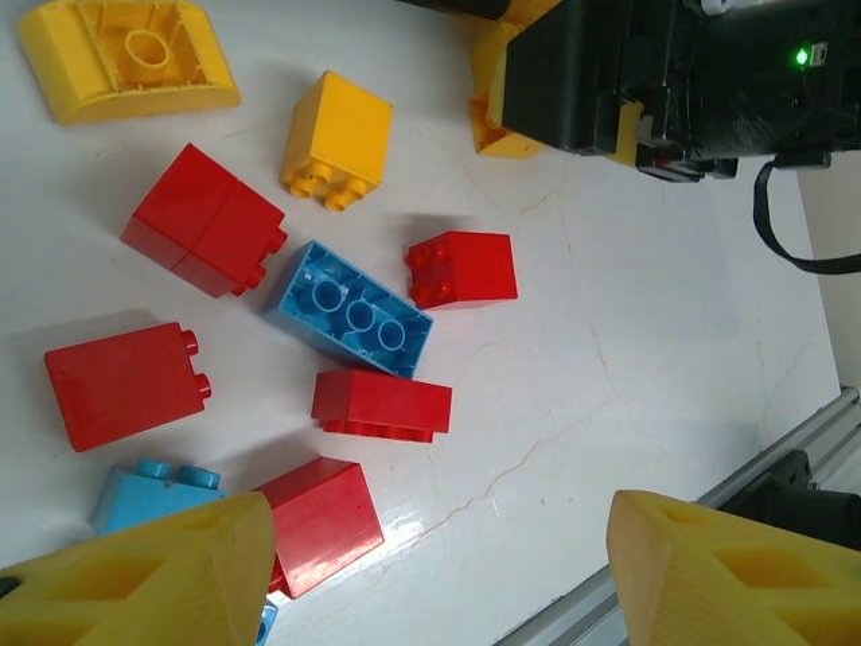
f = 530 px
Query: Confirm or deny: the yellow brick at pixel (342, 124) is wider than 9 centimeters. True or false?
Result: False.
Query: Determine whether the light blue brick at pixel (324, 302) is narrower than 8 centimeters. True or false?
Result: True.
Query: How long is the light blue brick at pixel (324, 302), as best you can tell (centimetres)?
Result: around 6.5 centimeters
